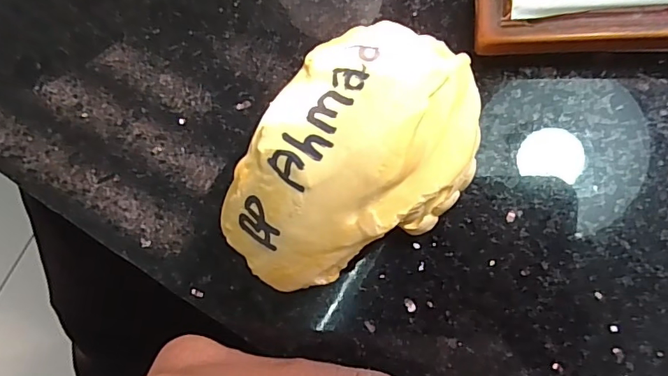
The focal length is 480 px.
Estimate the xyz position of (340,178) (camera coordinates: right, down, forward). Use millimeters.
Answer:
(1, -2, 100)

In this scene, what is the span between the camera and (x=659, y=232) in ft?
0.388

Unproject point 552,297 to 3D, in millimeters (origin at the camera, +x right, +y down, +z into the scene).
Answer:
(57, 29, 122)

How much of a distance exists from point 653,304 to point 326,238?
0.085 meters

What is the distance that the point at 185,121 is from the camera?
5.69 inches

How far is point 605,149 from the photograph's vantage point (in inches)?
4.80

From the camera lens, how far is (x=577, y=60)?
126mm

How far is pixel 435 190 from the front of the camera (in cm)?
10.4

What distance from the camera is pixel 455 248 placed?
0.127 m

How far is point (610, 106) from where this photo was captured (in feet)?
0.403

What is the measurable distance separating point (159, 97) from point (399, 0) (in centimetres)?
7.5

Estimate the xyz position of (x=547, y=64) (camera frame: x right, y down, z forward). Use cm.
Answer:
(5.8, -3.3, 12.7)

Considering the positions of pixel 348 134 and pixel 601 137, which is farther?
pixel 601 137

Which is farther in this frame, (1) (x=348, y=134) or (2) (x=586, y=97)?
(2) (x=586, y=97)

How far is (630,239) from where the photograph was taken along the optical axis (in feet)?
0.391

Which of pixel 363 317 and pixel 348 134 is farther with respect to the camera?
pixel 363 317

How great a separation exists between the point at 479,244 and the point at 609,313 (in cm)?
3.7

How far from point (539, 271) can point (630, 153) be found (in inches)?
1.52

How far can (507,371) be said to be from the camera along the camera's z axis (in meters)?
0.122

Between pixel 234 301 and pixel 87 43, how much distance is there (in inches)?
3.57

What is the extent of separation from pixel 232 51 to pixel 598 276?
118 mm
